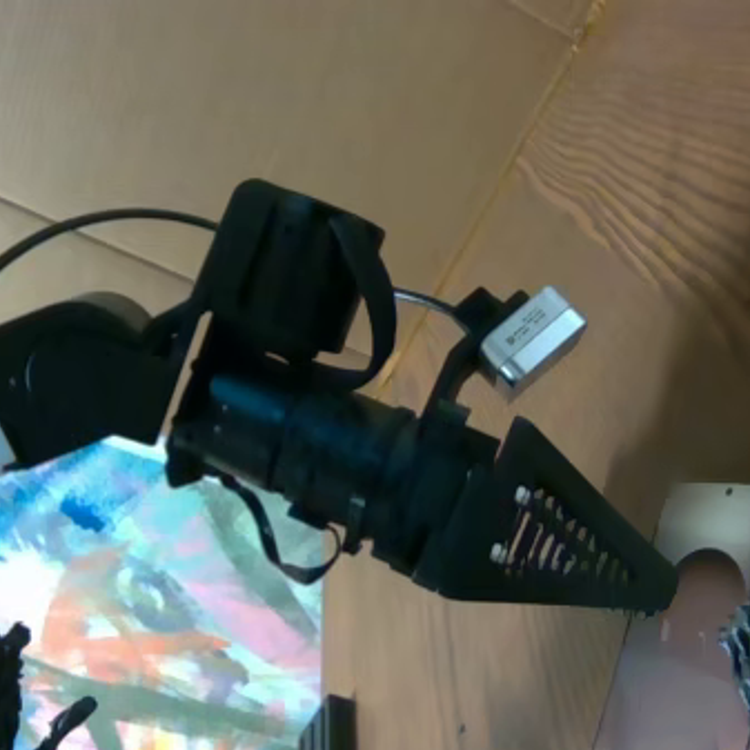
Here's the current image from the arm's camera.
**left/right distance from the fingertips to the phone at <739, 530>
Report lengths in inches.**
5.7 inches right

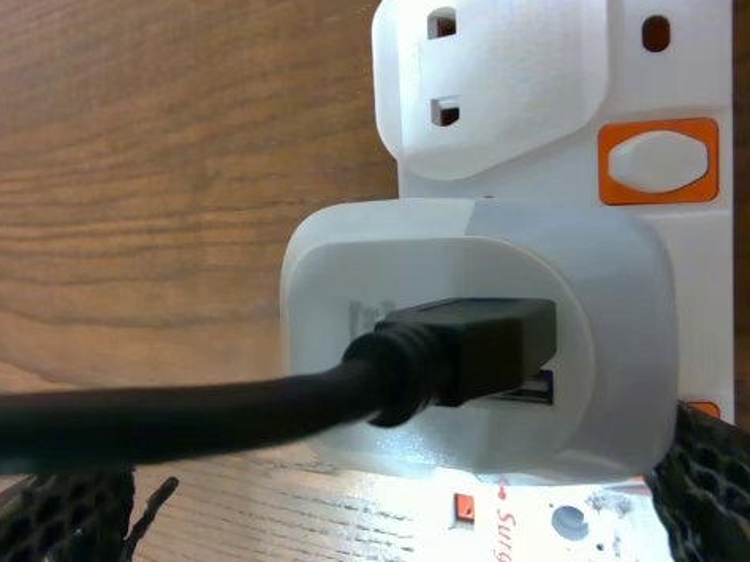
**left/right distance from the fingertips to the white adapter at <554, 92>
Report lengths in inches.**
1.4 inches right

